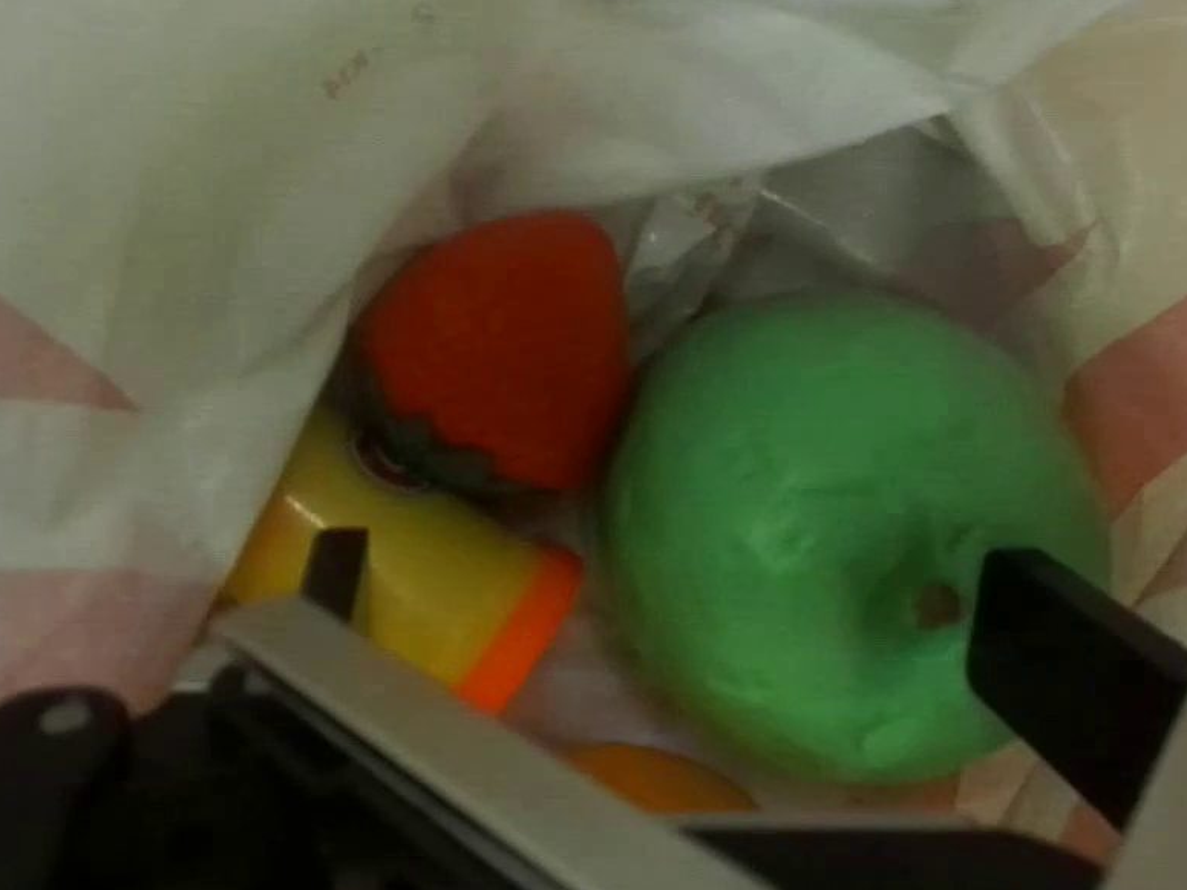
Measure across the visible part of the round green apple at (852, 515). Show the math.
Physical size: about 7.5 cm
Edge pixels: (716, 739), (967, 328)
Size in pixels = sqrt((967 - 716)^2 + (739 - 328)^2) = 482 px
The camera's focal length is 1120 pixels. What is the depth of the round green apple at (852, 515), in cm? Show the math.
Depth = focal length * physical size / size in pixels = 1120 * 7.5 / 482 = 17.4 cm
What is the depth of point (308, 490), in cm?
17.8
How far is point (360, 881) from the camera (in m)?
0.094
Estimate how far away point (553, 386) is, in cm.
18.1
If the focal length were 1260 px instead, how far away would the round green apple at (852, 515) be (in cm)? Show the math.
Depth = focal length * physical size / size in pixels = 1260 * 7.5 / 482 = 19.6 cm
